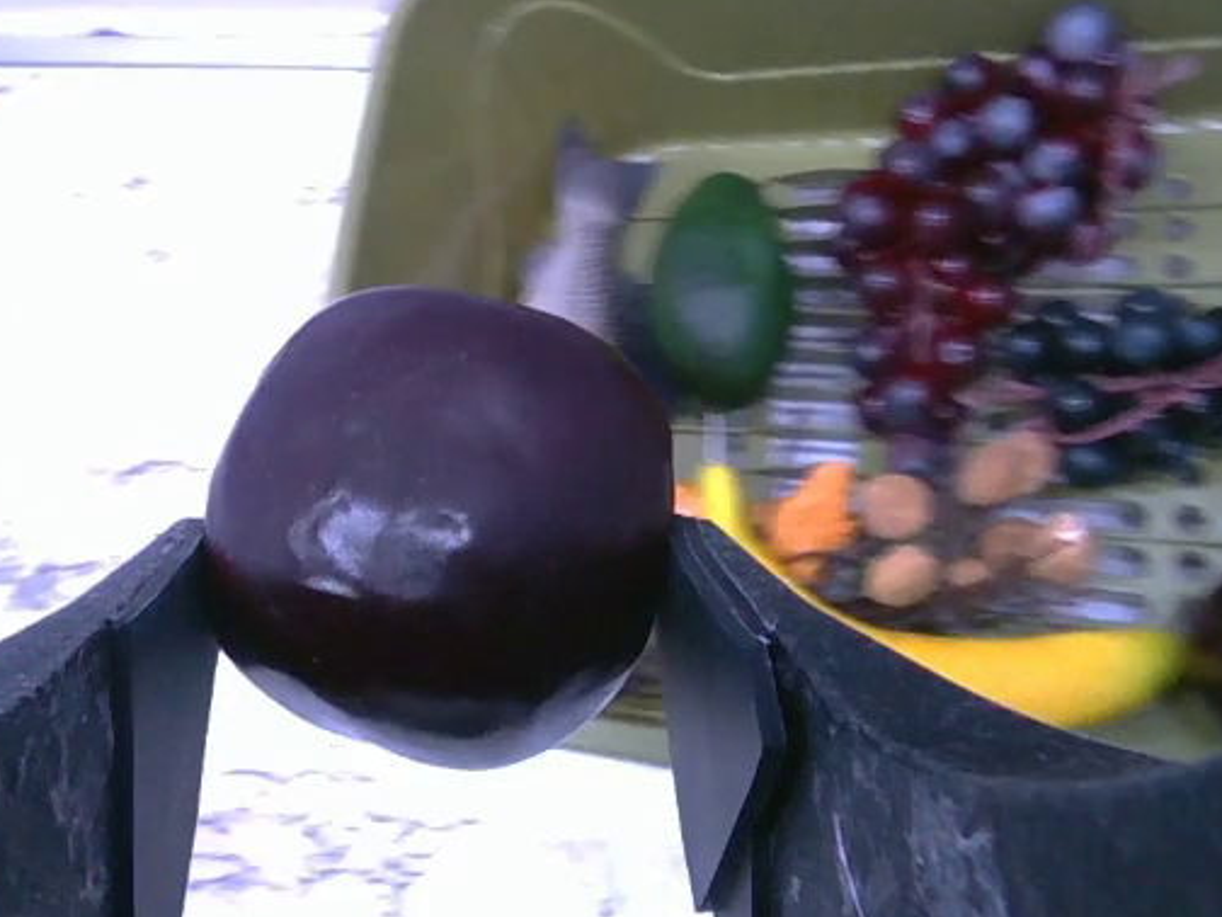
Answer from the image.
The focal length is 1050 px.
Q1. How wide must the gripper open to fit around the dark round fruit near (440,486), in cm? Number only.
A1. 5.7

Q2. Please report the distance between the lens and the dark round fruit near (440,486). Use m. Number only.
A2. 0.117

